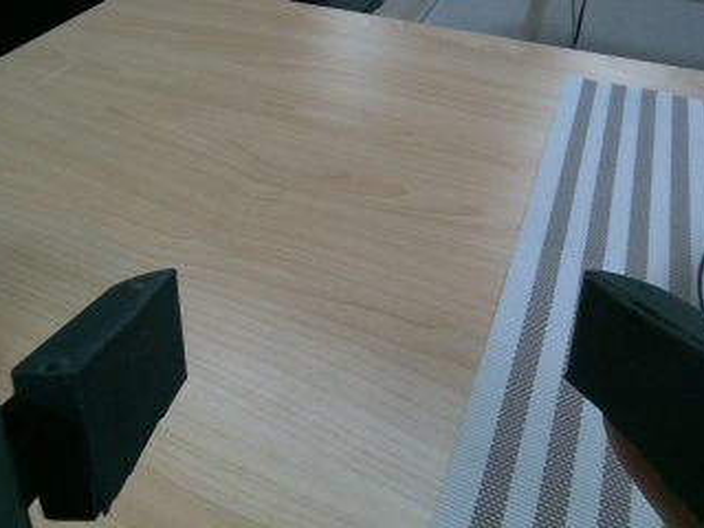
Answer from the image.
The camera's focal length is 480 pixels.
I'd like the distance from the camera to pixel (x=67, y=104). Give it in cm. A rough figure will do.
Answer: 39 cm
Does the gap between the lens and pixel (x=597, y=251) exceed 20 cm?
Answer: yes
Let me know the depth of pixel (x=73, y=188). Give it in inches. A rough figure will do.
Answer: 13 in
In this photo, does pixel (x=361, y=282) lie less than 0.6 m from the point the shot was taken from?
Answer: yes
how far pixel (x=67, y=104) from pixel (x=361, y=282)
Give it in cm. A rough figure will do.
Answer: 31 cm
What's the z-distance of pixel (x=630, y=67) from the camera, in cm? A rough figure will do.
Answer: 42 cm
